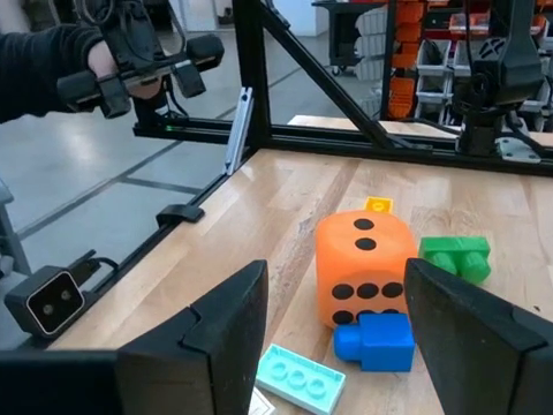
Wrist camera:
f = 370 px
From the wrist camera's view, which side of the blue block at (375,341) faces toward the gripper: right or left? -> Left.
Pushing a blind up over this picture from the bottom, which disappears first: the blue block at (375,341) or the green block at (456,254)? -> The blue block.
If you counted objects on each side of the photo's vertical midline, which side's count, right or left, would leave out the blue block at (375,341)? -> Left.
